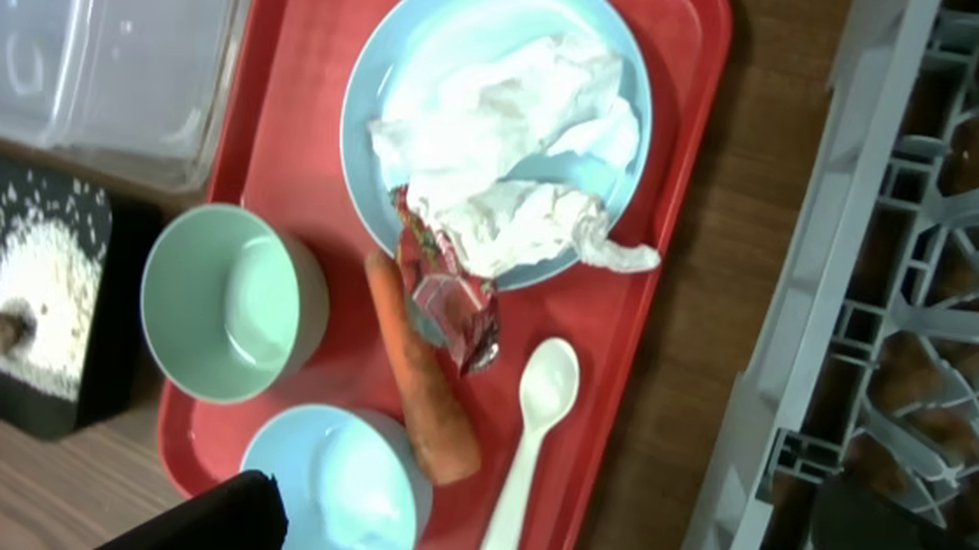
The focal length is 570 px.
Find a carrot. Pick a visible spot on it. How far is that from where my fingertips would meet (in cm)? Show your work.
Where the fingertips would meet: at (542, 501), depth ~ 9.5 cm
Carrot: at (442, 437), depth ~ 31.4 cm
Ahead = object depth - fingertip depth = 31.4 - 9.5 = 21.9 cm
Right of the fingertips ~ -5.6 cm
Down from the fingertips ~ 4.5 cm
Distance = sqrt(ahead**2 + right**2 + down**2) = sqrt(21.9**2 + (-5.6)**2 + 4.5**2) = 23.0 cm
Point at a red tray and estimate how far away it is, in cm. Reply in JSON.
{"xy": [314, 14], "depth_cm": 37.0}
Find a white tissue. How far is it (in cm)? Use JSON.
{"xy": [536, 102], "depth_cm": 29.3}
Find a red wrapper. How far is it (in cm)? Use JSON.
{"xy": [450, 295], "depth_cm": 31.3}
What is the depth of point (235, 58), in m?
0.379
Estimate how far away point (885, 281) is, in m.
0.279
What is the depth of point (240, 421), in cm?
39.3
